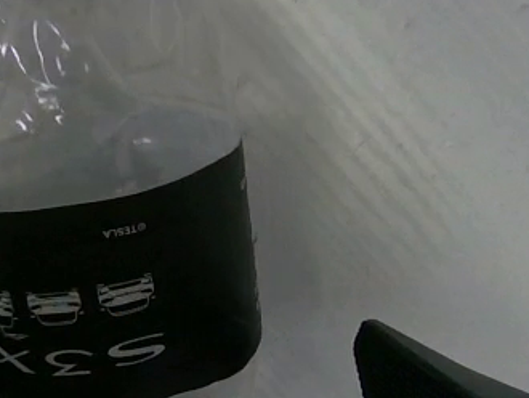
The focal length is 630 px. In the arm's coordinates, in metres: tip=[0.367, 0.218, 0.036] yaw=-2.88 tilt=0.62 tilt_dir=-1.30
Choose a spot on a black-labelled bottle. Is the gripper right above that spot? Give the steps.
Black-labelled bottle: pixel (104, 284)
Going straight down, the gripper lands at: (173, 320)
Gap right in the image ≈ -0.011 m
Gap up in the image ≈ 0.021 m
Image right, in the arm's axes = (cos(yaw), sin(yaw)) = (cos(-2.88), sin(-2.88)) = (-0.966, -0.259)
Image up, in the arm's axes = (-sin(yaw), cos(yaw)) = (0.259, -0.966)
Move = gap right × image right + gap up × image up = -0.011 × (-0.966, -0.259) + 0.021 × (0.259, -0.966) = (0.016, -0.017) m
Goal = tip + move = (0.367, 0.218) + (0.016, -0.017) = (0.383, 0.201) m
Distance to move = √(0.016² + (-0.017)²) = 0.023 m
Lined up (within 0.02 m)? 0.023 ≥ 0.02, so no
